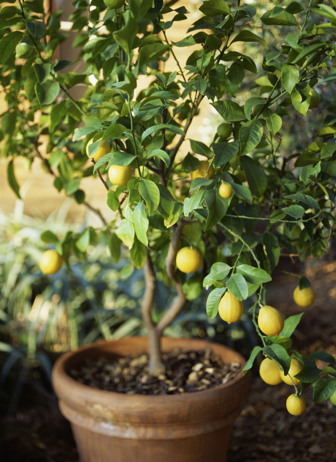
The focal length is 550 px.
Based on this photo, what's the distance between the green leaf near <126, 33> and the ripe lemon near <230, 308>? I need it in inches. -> 21.4 inches
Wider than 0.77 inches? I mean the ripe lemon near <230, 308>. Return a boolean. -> true
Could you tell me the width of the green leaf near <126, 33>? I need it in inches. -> 1.6 inches
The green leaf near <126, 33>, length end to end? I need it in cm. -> 8.0 centimetres
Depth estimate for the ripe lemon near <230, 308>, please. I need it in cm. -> 104.6 centimetres
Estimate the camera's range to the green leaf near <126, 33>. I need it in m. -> 0.983 metres
